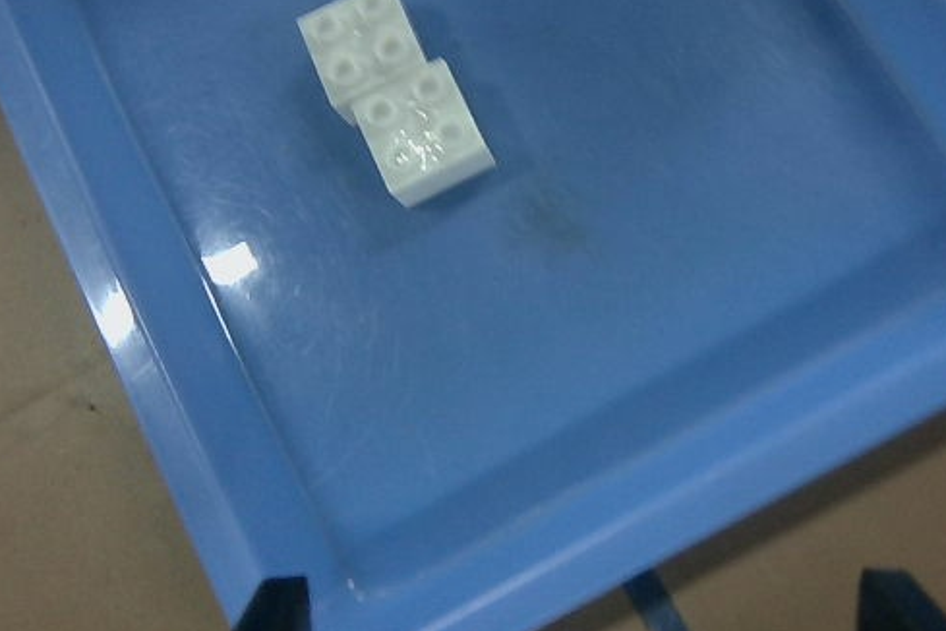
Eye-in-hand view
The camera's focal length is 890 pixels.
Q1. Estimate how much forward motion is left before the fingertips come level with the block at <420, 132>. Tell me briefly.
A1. Around 11.6 cm forward.

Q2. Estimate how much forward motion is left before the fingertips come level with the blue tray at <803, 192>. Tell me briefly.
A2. Around 11.4 cm forward.

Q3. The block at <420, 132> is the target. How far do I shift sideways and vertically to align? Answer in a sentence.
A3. Adjust 4.0 cm to the left and 8.9 cm up.

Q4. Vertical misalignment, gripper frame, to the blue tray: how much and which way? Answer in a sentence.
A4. Jog 7.1 cm up.

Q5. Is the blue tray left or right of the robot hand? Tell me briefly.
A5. Right, judging by the image.

